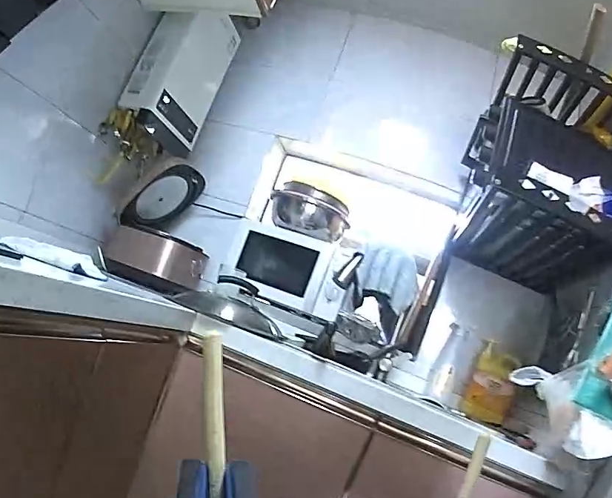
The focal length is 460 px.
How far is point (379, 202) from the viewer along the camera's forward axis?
1.65 m

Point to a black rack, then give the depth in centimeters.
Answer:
(550, 246), 106.4 centimeters

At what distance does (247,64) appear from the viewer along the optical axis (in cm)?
175.9

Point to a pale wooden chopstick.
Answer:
(214,402)

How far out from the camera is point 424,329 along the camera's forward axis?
4.655 feet

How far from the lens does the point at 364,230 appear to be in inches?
64.14

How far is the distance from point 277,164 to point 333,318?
63.2 cm

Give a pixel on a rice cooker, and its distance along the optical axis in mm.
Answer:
(161, 254), 1311 mm

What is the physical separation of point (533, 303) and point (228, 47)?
1.39 metres

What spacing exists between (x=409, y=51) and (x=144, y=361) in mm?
1555

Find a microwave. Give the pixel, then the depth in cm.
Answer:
(283, 265), 150.3 cm

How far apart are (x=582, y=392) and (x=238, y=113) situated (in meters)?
1.48

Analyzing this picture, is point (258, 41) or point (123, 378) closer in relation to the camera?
point (123, 378)

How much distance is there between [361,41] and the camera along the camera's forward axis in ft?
5.69

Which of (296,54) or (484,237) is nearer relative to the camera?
(484,237)

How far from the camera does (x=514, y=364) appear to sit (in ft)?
4.30

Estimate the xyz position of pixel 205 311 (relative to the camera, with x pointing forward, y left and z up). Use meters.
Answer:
(0.993, 0.224, -0.139)

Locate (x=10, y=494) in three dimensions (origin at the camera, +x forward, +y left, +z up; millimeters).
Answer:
(483, 424, -344)

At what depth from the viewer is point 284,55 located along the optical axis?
69.10 inches

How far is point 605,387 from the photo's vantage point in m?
0.63

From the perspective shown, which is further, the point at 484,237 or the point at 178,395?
the point at 484,237
